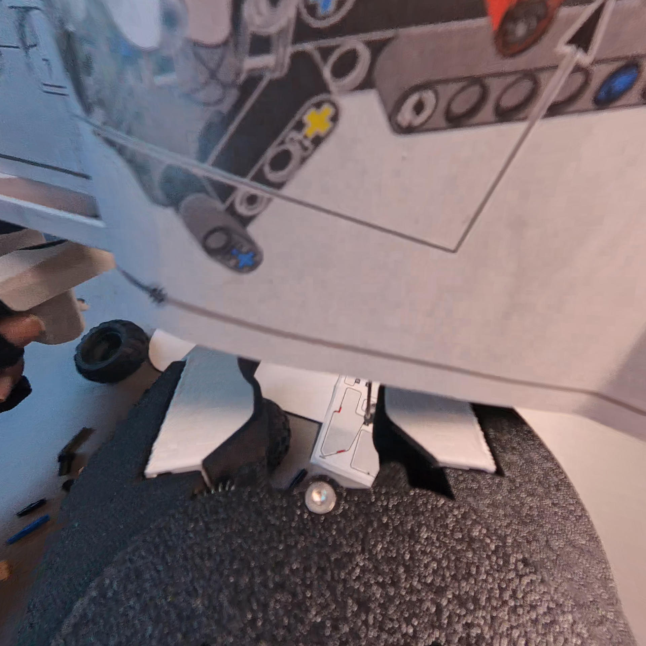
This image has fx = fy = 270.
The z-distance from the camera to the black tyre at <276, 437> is 18.6cm.
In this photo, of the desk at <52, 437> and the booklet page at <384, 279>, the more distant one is the desk.
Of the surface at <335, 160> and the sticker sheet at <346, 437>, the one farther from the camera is the sticker sheet at <346, 437>.
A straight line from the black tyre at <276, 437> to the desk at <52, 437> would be 19.5cm long.
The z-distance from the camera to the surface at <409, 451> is 6.7cm.
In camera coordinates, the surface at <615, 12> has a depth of 3.1cm.
